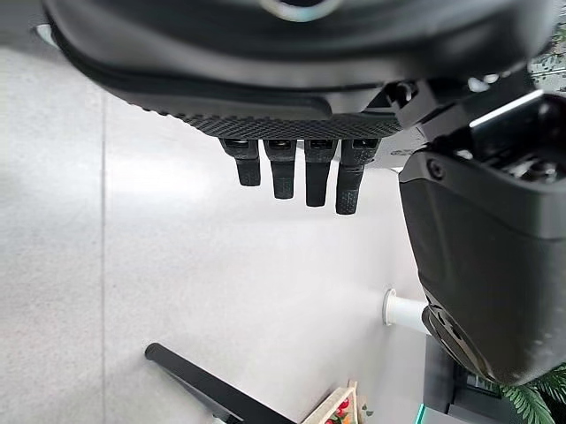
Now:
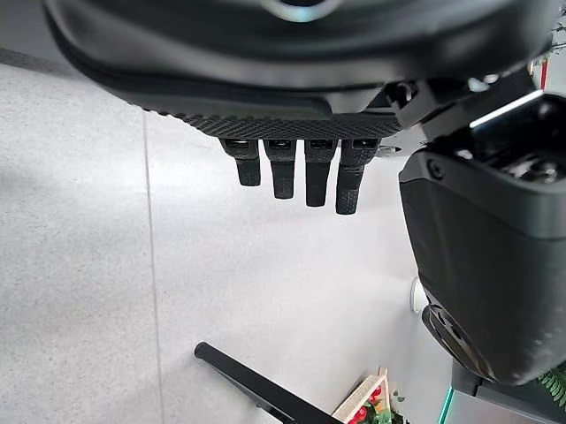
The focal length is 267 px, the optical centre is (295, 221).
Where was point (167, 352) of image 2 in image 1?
[113, 351]
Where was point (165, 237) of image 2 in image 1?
[119, 227]
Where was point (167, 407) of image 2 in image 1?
[110, 412]
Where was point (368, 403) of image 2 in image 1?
[334, 416]
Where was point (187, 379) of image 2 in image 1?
[134, 382]
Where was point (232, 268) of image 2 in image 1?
[193, 265]
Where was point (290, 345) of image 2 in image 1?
[254, 352]
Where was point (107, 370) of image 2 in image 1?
[42, 366]
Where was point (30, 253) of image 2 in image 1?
out of view
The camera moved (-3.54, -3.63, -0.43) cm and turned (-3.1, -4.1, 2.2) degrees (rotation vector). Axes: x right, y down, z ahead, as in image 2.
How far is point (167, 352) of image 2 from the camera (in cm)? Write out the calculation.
Match in image 1: (113, 351)
Lens distortion: small
Without the rotation = (113, 351) rotated by (3.1, 4.1, -2.2) degrees = (148, 334)
Disparity in x = 148 - 167 = -19 px
Pixels from centre = 148 - 295 = -147 px
Depth = (focal length * move right - pixels from centre * move ahead) / disparity = (267 * (-3.54) - (-147) * (-0.43)) / (-19) = (-945.18 - 63.21) / (-19) = -1008.39 / (-19) = 53.1 cm
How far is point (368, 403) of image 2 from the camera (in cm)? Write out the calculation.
Match in image 1: (334, 416)
Lens distortion: small
Without the rotation = (334, 416) rotated by (3.1, 4.1, -2.2) degrees = (359, 395)
Disparity in x = 359 - 368 = -9 px, too small to triangulate
Estimated depth: about 119.1 cm
